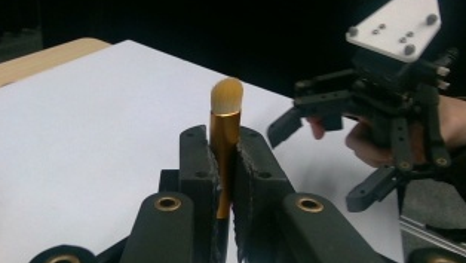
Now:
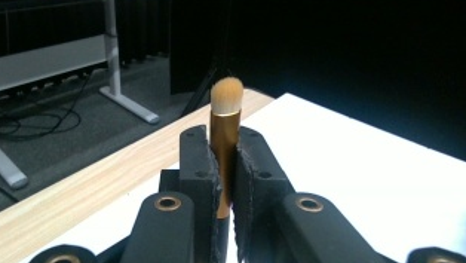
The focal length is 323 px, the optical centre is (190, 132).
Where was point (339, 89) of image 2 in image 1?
[206, 55]
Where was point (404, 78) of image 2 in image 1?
[256, 41]
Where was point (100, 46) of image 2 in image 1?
out of view
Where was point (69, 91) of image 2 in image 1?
out of view
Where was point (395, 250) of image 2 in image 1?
hidden
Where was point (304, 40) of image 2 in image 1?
[174, 7]
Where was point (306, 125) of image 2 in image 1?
[138, 65]
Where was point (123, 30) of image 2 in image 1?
out of view
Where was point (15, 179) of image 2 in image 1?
out of view
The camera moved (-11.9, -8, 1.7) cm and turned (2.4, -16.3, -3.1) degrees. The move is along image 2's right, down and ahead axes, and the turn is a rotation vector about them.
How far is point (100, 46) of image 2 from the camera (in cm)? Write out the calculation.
Match in image 1: out of view, so can't triangulate
Depth by eye ≈ 176.3 cm
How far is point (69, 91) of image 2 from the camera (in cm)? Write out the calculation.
Match in image 1: out of view, so can't triangulate
Depth by eye ≈ 202.3 cm
